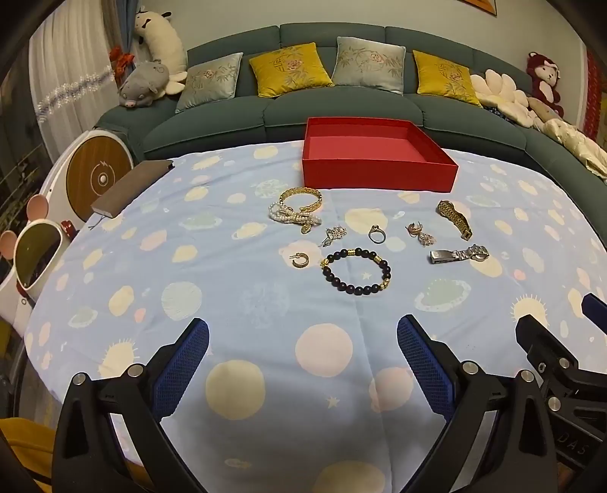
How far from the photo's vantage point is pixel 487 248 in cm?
23.5

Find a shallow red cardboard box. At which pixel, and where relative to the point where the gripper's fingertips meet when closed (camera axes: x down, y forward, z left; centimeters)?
[379, 163], offset (-16.1, 16.7, -10.4)

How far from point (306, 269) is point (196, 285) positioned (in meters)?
0.12

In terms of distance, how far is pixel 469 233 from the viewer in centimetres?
24.3

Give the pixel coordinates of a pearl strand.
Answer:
(292, 218)

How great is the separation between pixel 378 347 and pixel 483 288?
0.460 feet

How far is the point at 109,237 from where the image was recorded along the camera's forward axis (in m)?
0.32

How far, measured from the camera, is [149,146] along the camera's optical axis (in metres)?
0.95

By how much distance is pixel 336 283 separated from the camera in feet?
0.72

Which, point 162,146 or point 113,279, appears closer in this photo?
point 113,279

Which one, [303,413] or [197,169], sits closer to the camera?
[303,413]

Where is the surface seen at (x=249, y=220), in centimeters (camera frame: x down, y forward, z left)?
(-4.5, 30.1, 7.3)

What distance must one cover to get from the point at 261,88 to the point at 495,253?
132.2 cm

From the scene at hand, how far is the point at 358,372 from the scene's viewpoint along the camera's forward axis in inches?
6.42

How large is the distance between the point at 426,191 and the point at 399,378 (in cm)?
28.3

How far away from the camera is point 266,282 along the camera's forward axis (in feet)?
0.76

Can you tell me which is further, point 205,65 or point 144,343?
point 205,65

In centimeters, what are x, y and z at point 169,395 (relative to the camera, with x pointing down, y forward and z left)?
(5.2, 6.4, 5.0)

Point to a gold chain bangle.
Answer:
(302,199)

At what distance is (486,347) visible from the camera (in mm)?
155
